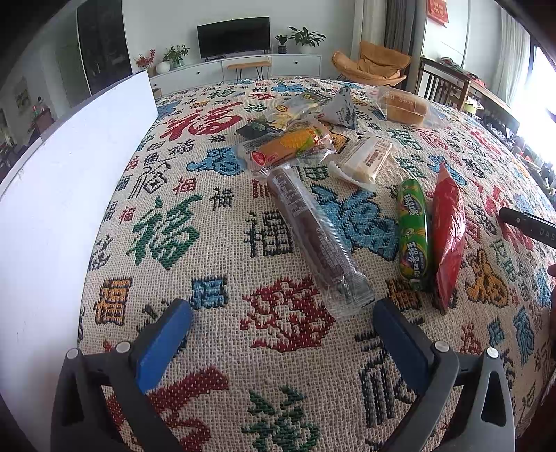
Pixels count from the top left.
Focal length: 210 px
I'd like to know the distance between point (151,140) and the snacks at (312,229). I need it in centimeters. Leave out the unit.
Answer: 26.8
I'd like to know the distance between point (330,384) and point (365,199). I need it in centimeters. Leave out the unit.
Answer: 13.6
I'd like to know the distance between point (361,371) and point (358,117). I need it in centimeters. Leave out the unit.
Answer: 31.2
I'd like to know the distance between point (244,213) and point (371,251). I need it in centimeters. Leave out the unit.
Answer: 9.3
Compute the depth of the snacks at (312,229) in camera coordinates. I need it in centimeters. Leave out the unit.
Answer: 12.4
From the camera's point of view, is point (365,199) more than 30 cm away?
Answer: no
